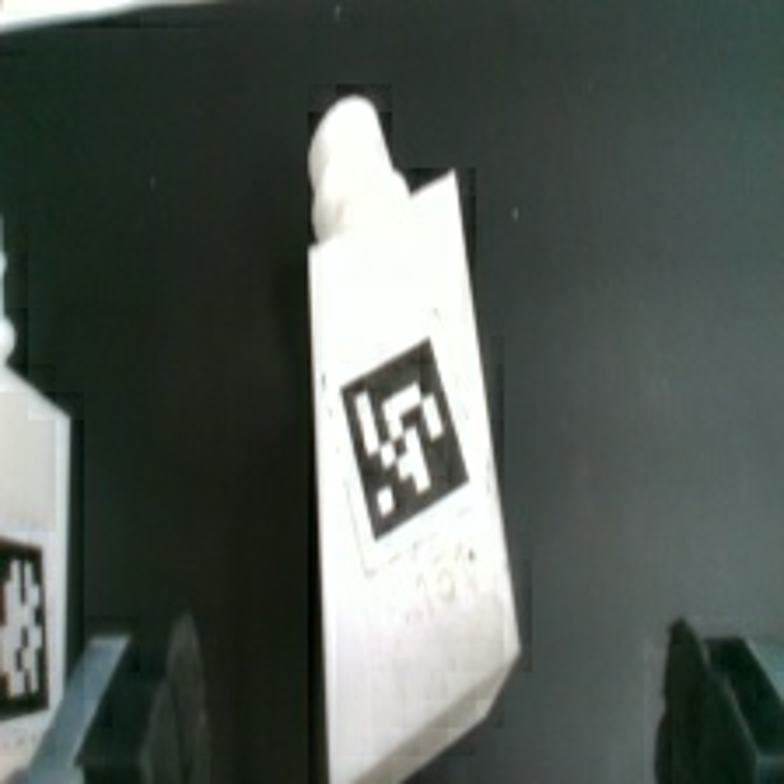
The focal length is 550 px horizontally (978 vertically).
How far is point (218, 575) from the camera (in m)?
0.133
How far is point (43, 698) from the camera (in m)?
0.119
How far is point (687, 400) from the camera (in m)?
0.151
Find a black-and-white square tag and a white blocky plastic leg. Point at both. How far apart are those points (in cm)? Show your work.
Black-and-white square tag: at (404, 435), depth ≈ 10.6 cm
White blocky plastic leg: at (418, 603), depth ≈ 9.8 cm
Offset across the image ≈ 1.6 cm
Depth offset = 10.6 - 9.8 = 0.8 cm
Straight-line distance = sqrt(offset across the image^2 + depth offset^2) = sqrt(1.6^2 + 0.8^2) = 1.8 cm
